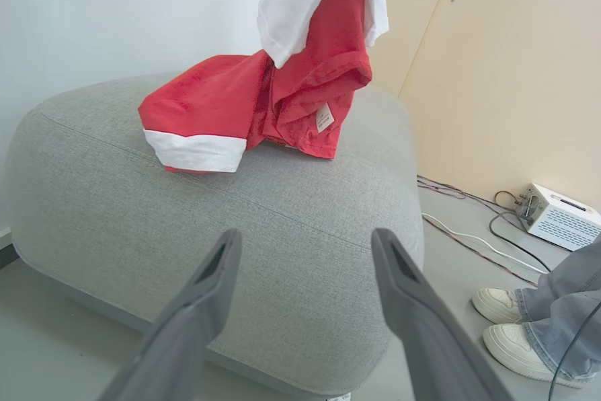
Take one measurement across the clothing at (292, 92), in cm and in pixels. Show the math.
Physical span ≈ 23.8 cm
Edge pixels: (174, 169), (364, 46)
Span in the image = √((364 - 174)² + (169 - 46)²) = 226 px
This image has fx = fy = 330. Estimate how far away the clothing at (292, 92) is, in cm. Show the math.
Distance from the camera = focal length × physical span / span in the image = 330 × 23.8 / 226 = 34.8 cm
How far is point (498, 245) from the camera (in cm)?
122.8
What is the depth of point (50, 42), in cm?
50.2
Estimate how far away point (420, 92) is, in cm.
142.3
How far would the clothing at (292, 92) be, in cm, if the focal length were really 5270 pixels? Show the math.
Distance from the camera = focal length × physical span / span in the image = 5270 × 23.8 / 226 = 555.0 cm
